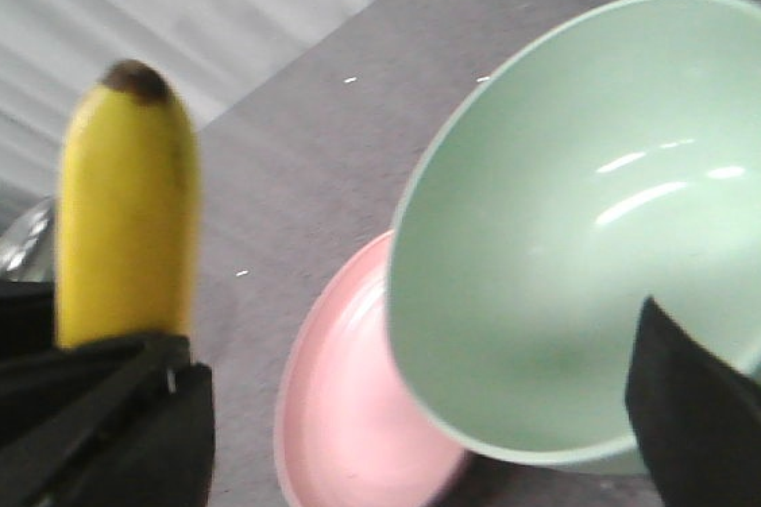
**Question:** gripper has to go left to reach the green bowl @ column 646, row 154?
**Answer:** no

**Question:** how to center the jaws on the banana? left or right, up or down, how much
Roughly is fine.
**Answer:** 2 inches left, 1 inch up

**Question:** How far in the gripper's pointing direction does the green bowl lie beyond the fingertips? Roughly is fine.
**Answer:** 9 inches

**Question:** Where's the plate @ column 366, row 461 relative to you, gripper frame, all three ways? Roughly is fine.
**Answer:** 1 inch left, 9 inches down, 9 inches forward

